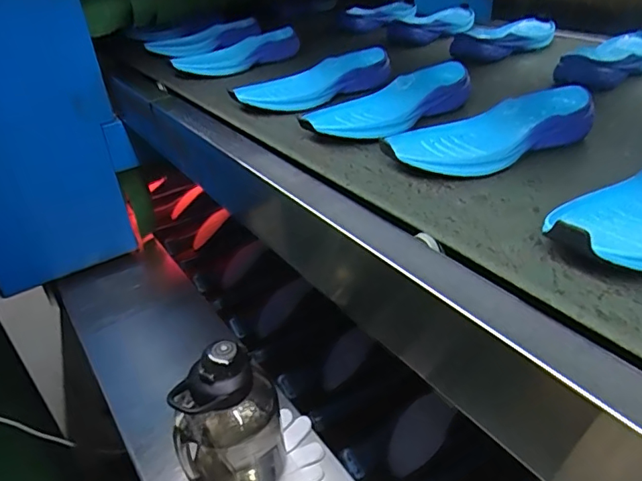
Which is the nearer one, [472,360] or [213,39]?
[472,360]

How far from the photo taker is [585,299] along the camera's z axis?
36.3 centimetres

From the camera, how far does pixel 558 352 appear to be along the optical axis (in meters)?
0.318

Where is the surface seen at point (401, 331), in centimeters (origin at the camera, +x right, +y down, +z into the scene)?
(12.5, 14.2, 79.2)

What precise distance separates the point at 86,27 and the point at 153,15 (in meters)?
0.133

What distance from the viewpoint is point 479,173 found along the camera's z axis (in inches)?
20.43

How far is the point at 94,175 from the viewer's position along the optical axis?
1568mm

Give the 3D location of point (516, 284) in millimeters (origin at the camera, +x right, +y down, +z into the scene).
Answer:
(146, 33, 381)

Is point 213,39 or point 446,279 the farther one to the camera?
point 213,39

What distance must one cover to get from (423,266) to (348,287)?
0.274 metres

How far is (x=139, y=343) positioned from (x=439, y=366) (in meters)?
0.535

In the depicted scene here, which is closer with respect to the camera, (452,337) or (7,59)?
(452,337)

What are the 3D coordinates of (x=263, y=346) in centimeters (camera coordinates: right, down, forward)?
(-10.8, 19.9, 95.5)

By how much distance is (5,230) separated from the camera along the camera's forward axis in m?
1.745

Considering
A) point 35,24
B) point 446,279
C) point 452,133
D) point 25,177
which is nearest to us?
point 446,279

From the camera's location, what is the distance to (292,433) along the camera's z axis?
752 millimetres

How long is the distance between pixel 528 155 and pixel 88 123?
108.7 cm

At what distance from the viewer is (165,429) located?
0.769 metres

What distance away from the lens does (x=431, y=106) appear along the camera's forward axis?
647 mm

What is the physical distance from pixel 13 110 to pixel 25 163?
9.99 inches

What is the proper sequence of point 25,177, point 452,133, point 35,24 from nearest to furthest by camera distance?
point 452,133 → point 35,24 → point 25,177

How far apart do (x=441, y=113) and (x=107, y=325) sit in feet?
2.306

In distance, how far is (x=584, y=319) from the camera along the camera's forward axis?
1.137 feet
